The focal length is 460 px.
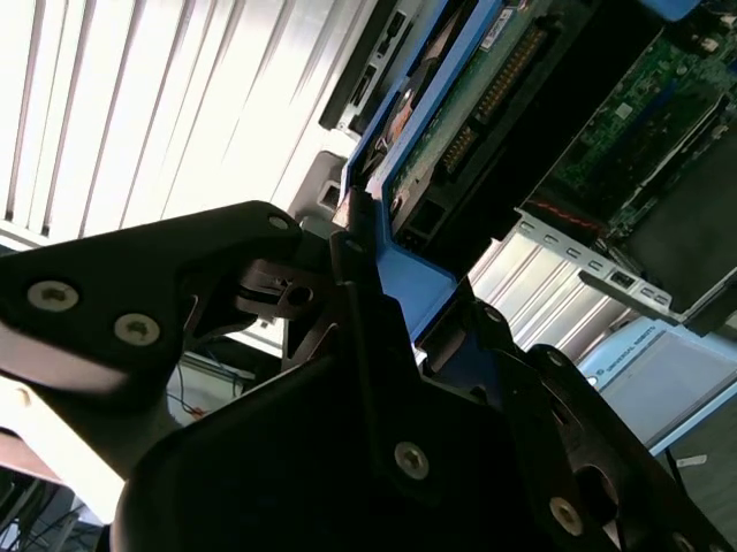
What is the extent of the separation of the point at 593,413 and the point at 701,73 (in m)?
0.46

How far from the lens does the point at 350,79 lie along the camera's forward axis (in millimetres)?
283

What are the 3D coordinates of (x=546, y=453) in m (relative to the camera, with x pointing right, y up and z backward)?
(0.032, -0.032, -0.081)

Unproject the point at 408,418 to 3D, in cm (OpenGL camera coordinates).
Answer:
(0.7, -2.3, -7.4)

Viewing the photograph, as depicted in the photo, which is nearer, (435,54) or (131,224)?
(435,54)

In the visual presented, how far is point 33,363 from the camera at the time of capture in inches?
2.47

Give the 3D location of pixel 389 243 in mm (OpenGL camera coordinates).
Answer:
(6, 9, -130)

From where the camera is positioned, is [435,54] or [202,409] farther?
[202,409]

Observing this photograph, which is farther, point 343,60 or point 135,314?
point 343,60

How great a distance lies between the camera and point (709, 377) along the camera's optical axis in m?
0.60

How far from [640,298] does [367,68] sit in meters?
0.27

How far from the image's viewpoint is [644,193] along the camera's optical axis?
47.4 centimetres

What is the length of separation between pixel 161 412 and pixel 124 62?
0.47m

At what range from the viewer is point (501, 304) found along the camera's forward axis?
0.57 metres

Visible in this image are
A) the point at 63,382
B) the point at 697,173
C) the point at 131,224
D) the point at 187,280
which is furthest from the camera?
the point at 131,224

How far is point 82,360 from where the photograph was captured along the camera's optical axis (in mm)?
62

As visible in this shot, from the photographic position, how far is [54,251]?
0.07m

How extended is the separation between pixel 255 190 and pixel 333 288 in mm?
427

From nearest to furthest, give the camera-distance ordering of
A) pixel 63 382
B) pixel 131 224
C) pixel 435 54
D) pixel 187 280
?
pixel 63 382, pixel 187 280, pixel 435 54, pixel 131 224

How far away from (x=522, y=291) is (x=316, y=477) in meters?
0.54

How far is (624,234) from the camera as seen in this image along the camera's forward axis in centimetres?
50.1

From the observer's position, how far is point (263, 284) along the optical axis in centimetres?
10.6

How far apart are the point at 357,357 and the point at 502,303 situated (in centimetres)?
51.9
